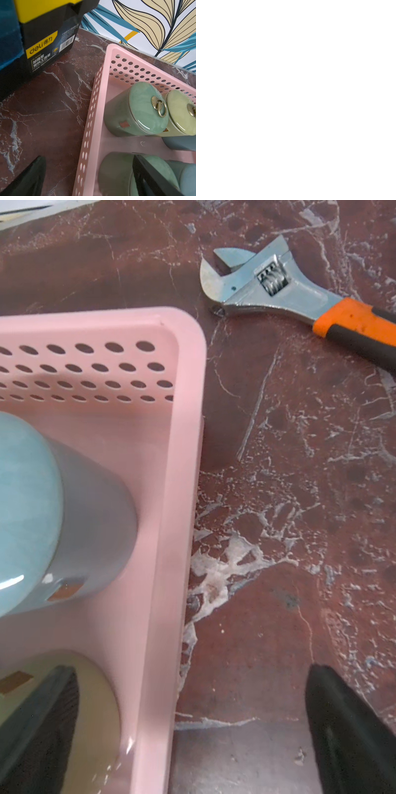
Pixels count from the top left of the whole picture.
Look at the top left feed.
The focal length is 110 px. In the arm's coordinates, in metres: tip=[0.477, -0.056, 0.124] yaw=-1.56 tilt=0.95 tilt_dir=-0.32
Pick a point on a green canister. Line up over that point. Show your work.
Green canister: at (116, 170)
Going straight down, the gripper lands at: (63, 154)
Offset right in the image ≈ 0.067 m
Offset up in the image ≈ -0.020 m
Image right, in the arm's axes = (cos(yaw), sin(yaw)) = (cos(-1.56), sin(-1.56)) = (0.011, -1.000)
Image up, in the arm's axes = (-sin(yaw), cos(yaw)) = (1.000, 0.011)
Move = offset right × image right + offset up × image up = 0.067 × (0.011, -1.000) + (-0.020) × (1.000, 0.011) = (-0.019, -0.067) m
Goal = tip + move = (0.477, -0.056) + (-0.019, -0.067) = (0.458, -0.123) m
Distance to move = √((-0.019)² + (-0.067)²) = 0.070 m
Already lined up (within 0.02 m)? 0.070 ≥ 0.02, so no
